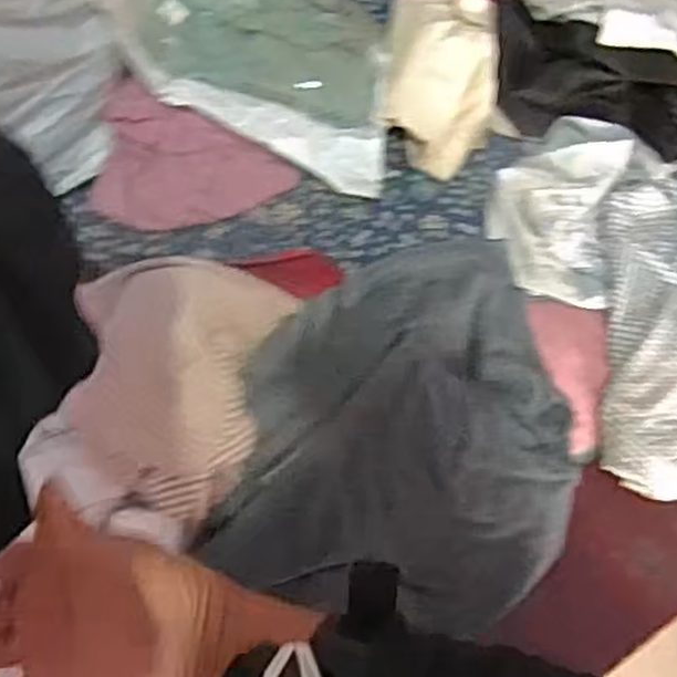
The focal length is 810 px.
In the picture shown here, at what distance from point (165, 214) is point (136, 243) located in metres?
0.038

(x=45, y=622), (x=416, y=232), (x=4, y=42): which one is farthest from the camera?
(x=416, y=232)

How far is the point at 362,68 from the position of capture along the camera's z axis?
757mm

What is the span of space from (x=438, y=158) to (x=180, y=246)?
253 millimetres

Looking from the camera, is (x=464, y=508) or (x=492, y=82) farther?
(x=492, y=82)

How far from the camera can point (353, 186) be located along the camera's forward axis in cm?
70.9

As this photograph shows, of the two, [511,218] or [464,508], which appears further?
[511,218]

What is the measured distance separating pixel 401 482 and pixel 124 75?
43.3cm

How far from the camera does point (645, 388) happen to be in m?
0.639

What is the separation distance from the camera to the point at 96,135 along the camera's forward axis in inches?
29.32

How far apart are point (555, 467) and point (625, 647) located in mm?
137

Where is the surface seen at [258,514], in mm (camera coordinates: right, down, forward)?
(-56, 125, 597)

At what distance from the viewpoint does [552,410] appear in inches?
25.03

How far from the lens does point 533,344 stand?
65.8 centimetres

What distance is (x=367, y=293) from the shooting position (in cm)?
61.3

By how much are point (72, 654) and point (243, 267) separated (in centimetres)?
33.5

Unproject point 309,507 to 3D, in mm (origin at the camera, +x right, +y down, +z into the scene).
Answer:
(-20, 120, 597)

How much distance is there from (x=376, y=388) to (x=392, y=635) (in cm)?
25.7

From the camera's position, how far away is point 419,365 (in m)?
0.603

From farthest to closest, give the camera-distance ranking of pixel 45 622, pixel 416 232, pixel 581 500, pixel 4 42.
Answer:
pixel 416 232, pixel 581 500, pixel 4 42, pixel 45 622

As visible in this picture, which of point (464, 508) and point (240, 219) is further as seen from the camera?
point (240, 219)

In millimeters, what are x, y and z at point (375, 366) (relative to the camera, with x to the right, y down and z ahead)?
(28, 20, 597)

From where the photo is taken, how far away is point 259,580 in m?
0.593
